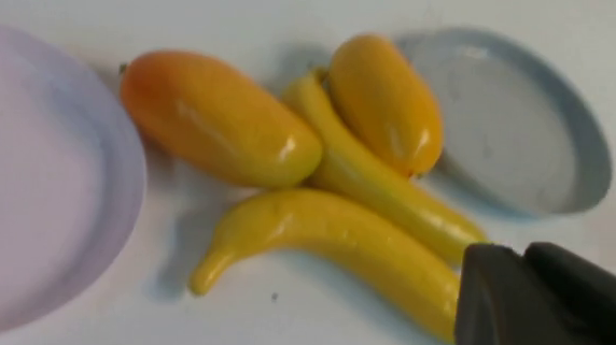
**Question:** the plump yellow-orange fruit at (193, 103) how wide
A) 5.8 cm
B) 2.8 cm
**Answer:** A

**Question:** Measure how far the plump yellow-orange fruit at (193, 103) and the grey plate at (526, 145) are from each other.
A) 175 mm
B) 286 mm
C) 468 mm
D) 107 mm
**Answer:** B

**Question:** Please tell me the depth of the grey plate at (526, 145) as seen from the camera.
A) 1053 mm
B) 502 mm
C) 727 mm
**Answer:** B

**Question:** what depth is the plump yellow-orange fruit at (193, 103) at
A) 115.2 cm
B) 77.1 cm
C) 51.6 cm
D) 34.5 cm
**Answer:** D

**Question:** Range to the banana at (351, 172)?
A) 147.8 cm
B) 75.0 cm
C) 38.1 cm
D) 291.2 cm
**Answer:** C

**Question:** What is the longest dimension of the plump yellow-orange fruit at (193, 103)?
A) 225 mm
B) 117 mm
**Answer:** B

